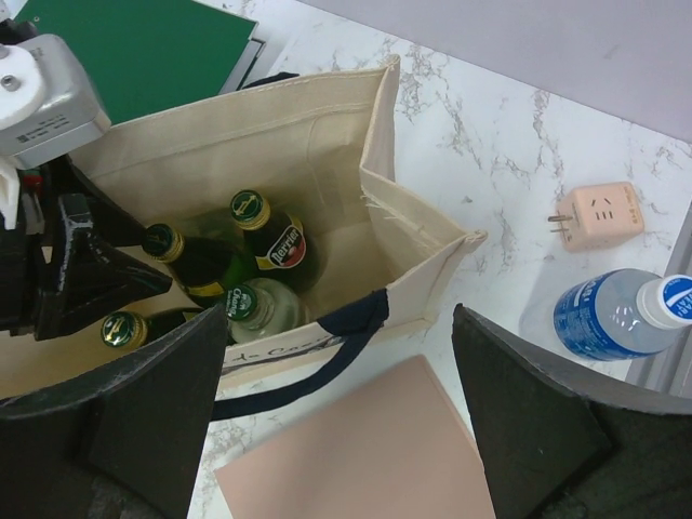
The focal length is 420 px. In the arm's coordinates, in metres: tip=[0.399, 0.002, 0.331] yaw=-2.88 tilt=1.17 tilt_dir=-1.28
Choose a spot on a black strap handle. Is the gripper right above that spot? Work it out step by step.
Black strap handle: at (361, 318)
Where the gripper would land: (352, 347)
Gap right in the picture ≈ 0.007 m
Gap up in the picture ≈ 0.010 m
Picture right, in the arm's axes = (cos(yaw), sin(yaw)) = (cos(-2.88), sin(-2.88)) = (-0.966, -0.259)
Picture up, in the arm's axes = (-sin(yaw), cos(yaw)) = (0.259, -0.966)
Move = gap right × picture right + gap up × picture up = 0.007 × (-0.966, -0.259) + 0.010 × (0.259, -0.966) = (-0.004, -0.011) m
New position = tip + move = (0.399, 0.002) + (-0.004, -0.011) = (0.395, -0.009) m
Distance to move = √((-0.004)² + (-0.011)²) = 0.012 m
Lined up (within 0.02 m)? 0.012 < 0.02, so yes
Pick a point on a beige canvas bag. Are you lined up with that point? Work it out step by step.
Beige canvas bag: at (308, 141)
Where the gripper would land: (352, 347)
Gap right in the picture ≈ -0.028 m
Gap up in the picture ≈ 0.139 m
Picture right, in the arm's axes = (cos(yaw), sin(yaw)) = (cos(-2.88), sin(-2.88)) = (-0.966, -0.259)
Picture up, in the arm's axes = (-sin(yaw), cos(yaw)) = (0.259, -0.966)
Move = gap right × picture right + gap up × picture up = -0.028 × (-0.966, -0.259) + 0.139 × (0.259, -0.966) = (0.063, -0.127) m
New position = tip + move = (0.399, 0.002) + (0.063, -0.127) = (0.462, -0.125) m
Distance to move = √(0.063² + (-0.127)²) = 0.142 m
Lined up (within 0.02 m)? 0.142 ≥ 0.02, so no
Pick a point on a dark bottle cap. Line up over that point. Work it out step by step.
Dark bottle cap: at (251, 211)
Where the gripper would land: (352, 347)
Gap right in the picture ≈ -0.074 m
Gap up in the picture ≈ 0.100 m
Picture right, in the arm's axes = (cos(yaw), sin(yaw)) = (cos(-2.88), sin(-2.88)) = (-0.966, -0.259)
Picture up, in the arm's axes = (-sin(yaw), cos(yaw)) = (0.259, -0.966)
Move = gap right × picture right + gap up × picture up = -0.074 × (-0.966, -0.259) + 0.100 × (0.259, -0.966) = (0.097, -0.077) m
New position = tip + move = (0.399, 0.002) + (0.097, -0.077) = (0.496, -0.075) m
Distance to move = √(0.097² + (-0.077)²) = 0.124 m
Lined up before moving (within 0.02 m)? 0.124 ≥ 0.02, so no
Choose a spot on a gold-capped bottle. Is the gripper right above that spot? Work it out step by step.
Gold-capped bottle: at (284, 251)
Where the gripper would land: (352, 347)
Gap right in the picture ≈ -0.062 m
Gap up in the picture ≈ 0.091 m
Picture right, in the arm's axes = (cos(yaw), sin(yaw)) = (cos(-2.88), sin(-2.88)) = (-0.966, -0.259)
Picture up, in the arm's axes = (-sin(yaw), cos(yaw)) = (0.259, -0.966)
Move = gap right × picture right + gap up × picture up = -0.062 × (-0.966, -0.259) + 0.091 × (0.259, -0.966) = (0.083, -0.072) m
New position = tip + move = (0.399, 0.002) + (0.083, -0.072) = (0.482, -0.070) m
Distance to move = √(0.083² + (-0.072)²) = 0.110 m
Lined up (within 0.02 m)? 0.110 ≥ 0.02, so no
